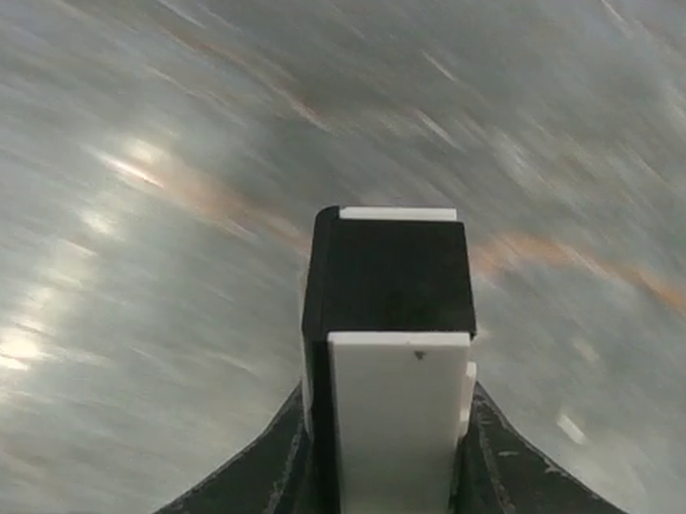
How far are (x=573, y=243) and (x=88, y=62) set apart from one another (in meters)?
0.13

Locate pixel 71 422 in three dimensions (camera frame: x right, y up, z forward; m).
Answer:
(-0.069, -0.043, 0.182)

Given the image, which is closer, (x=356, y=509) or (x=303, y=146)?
(x=356, y=509)

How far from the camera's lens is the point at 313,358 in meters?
0.10

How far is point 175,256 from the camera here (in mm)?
177

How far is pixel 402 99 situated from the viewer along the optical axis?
17.7 centimetres

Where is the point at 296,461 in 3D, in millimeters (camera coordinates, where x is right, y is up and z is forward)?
(-6, -28, 96)

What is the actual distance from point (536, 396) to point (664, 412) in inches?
1.72

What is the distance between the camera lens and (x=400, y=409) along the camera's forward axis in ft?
0.32

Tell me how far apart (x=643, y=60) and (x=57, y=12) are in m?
0.14

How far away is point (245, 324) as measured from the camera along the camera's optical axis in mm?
183

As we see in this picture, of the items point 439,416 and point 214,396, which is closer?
point 439,416

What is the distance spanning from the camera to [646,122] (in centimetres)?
18.6

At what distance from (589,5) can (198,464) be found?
15.8cm

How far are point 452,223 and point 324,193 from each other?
0.249 ft

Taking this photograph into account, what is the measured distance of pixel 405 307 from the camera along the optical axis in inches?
3.73

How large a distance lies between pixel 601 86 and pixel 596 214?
3.4cm

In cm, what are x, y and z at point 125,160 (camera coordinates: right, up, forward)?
(-5.1, 2.2, 17.1)

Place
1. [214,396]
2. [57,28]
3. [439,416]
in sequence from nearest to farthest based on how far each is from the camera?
[439,416]
[57,28]
[214,396]

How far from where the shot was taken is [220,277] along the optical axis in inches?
7.08

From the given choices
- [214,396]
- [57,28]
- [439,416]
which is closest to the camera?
[439,416]

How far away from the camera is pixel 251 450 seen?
4.01 inches

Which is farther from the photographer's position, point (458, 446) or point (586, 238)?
point (586, 238)
